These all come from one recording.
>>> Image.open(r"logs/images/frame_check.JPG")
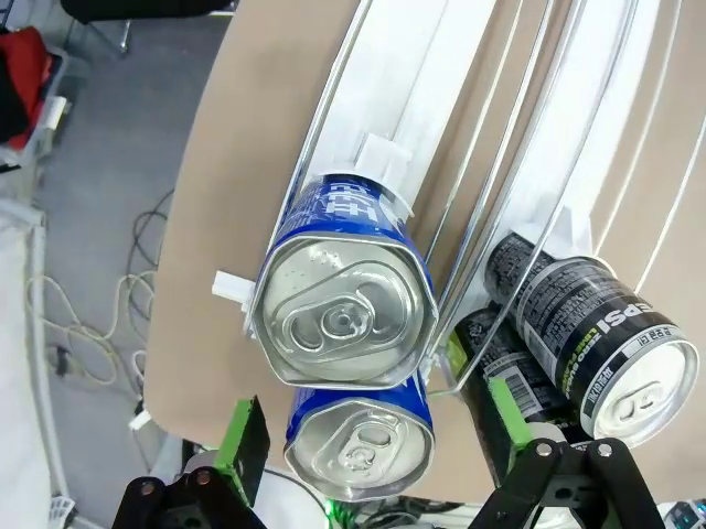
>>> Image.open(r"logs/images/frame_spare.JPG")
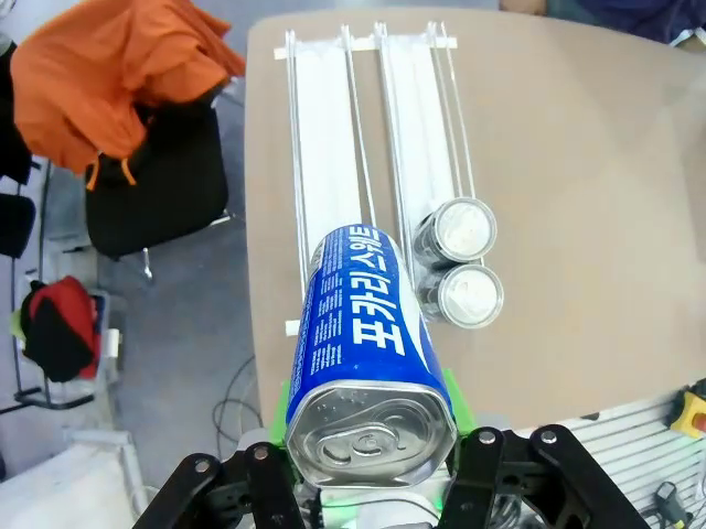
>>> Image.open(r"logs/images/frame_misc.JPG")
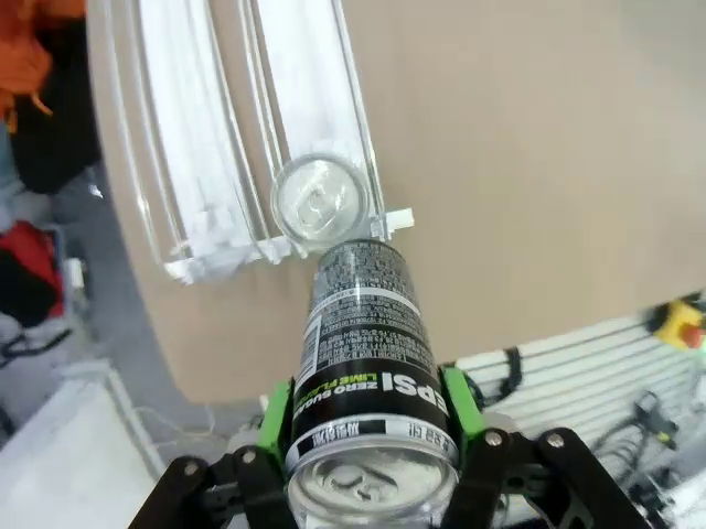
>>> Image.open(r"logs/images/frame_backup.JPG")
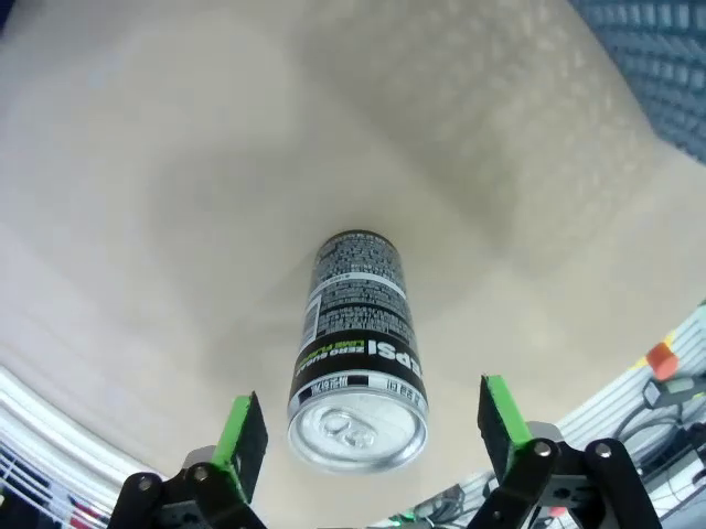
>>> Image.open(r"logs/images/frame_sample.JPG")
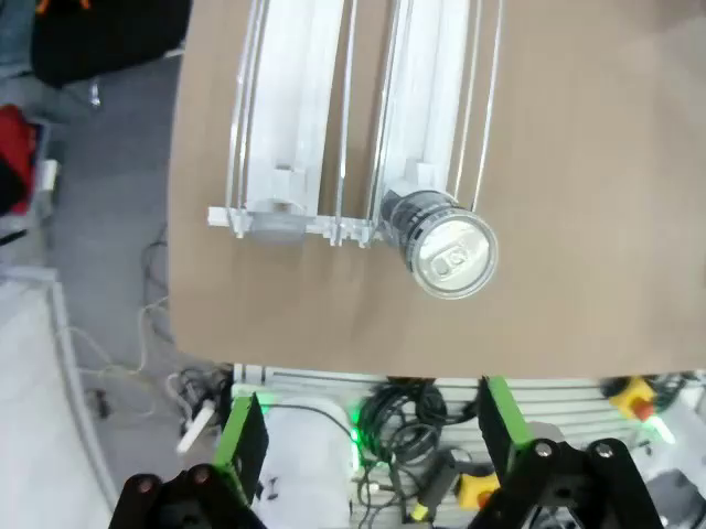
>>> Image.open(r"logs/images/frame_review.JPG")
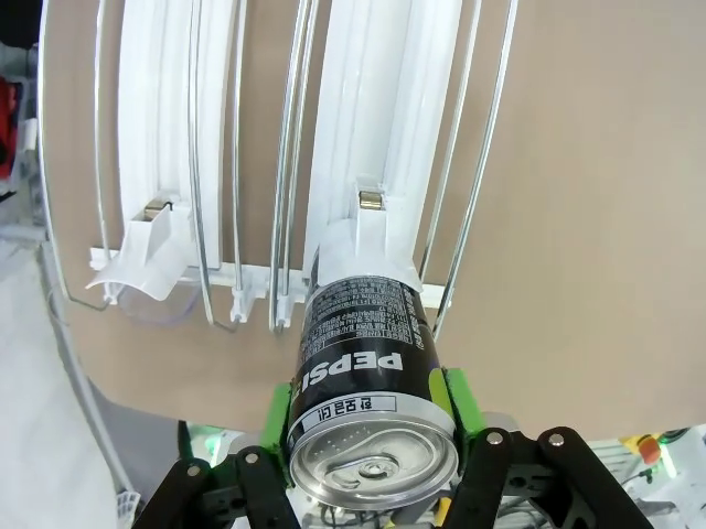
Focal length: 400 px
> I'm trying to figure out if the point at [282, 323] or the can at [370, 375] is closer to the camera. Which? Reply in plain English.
The can at [370, 375] sits closer.
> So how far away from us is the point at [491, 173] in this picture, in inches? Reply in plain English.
It's about 8.7 inches away.
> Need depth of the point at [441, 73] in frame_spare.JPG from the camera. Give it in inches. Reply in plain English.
About 18.8 inches from the camera.
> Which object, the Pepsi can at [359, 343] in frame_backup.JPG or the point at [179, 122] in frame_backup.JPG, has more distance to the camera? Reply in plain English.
The point at [179, 122] in frame_backup.JPG, I'd say.
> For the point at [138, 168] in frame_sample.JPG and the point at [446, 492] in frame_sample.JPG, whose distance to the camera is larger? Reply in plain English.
Probably the point at [138, 168] in frame_sample.JPG.
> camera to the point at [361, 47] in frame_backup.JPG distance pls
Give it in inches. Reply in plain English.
It's about 7.6 inches away.
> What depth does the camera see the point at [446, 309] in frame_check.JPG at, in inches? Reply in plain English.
The point at [446, 309] in frame_check.JPG sits about 10.4 inches away.
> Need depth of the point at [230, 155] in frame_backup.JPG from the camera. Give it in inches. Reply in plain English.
Estimated at 8.8 inches.
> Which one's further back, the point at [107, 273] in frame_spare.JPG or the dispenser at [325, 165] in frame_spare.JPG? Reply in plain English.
The point at [107, 273] in frame_spare.JPG, I'd say.
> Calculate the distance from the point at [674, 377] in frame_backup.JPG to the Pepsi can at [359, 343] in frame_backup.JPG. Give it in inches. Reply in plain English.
Straight line: 26.6 inches.
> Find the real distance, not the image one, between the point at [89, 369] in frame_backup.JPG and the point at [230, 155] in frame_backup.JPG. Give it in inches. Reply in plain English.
Approximately 10.2 inches.
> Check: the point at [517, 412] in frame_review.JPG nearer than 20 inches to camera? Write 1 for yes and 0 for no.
1
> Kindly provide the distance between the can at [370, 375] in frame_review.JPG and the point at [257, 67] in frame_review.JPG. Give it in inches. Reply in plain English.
I'd say 6.6 inches.
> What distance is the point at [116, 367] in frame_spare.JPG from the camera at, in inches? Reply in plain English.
Around 52.1 inches.
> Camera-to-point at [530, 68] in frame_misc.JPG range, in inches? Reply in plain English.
It's 12.9 inches away.
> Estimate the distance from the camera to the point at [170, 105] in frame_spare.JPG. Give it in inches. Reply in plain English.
I'd say 36.3 inches.
